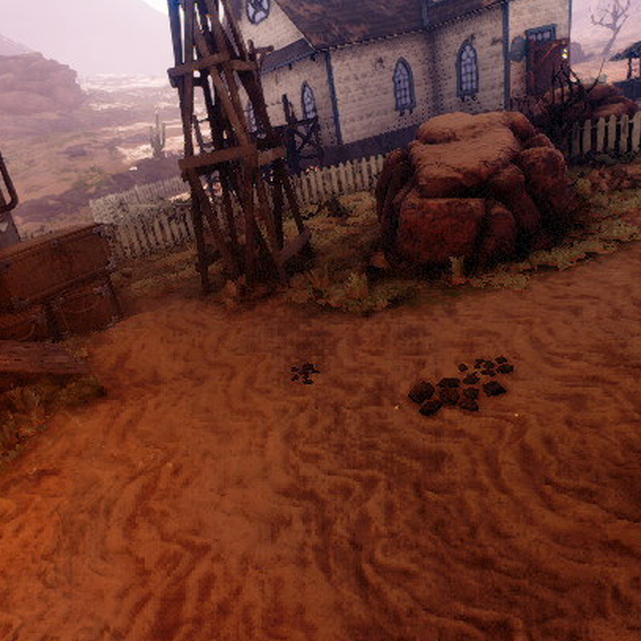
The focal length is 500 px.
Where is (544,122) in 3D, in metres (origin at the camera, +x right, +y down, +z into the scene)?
(5.95, -5.36, 14.87)

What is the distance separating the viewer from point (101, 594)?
3.29 m

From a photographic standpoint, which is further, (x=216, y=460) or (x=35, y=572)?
(x=216, y=460)

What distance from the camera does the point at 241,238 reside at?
43.8 feet

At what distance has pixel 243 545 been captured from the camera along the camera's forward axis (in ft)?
11.6

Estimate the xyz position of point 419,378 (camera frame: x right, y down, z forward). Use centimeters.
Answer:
(98, 61, 536)

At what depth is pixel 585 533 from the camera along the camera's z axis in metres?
3.34

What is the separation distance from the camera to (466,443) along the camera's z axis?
14.1 feet

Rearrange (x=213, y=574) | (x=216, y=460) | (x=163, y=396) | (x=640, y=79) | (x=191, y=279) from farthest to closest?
(x=640, y=79)
(x=191, y=279)
(x=163, y=396)
(x=216, y=460)
(x=213, y=574)

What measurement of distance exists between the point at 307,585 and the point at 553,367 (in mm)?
3251

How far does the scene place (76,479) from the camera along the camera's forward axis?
4573mm

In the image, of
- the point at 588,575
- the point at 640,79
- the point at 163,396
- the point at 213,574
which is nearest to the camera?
the point at 588,575

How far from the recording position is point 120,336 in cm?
706

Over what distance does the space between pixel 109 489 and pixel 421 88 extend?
25531 mm

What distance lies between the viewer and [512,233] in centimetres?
780

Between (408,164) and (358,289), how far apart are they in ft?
9.71

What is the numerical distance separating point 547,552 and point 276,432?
239cm

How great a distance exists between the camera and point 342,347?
6.30 meters

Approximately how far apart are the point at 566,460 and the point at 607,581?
3.44 ft

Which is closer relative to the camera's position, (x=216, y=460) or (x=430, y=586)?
(x=430, y=586)

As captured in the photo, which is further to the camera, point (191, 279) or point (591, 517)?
point (191, 279)

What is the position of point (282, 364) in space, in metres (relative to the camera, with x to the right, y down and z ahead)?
(-0.49, 0.55, 6.11)

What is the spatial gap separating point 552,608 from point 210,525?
7.50 ft
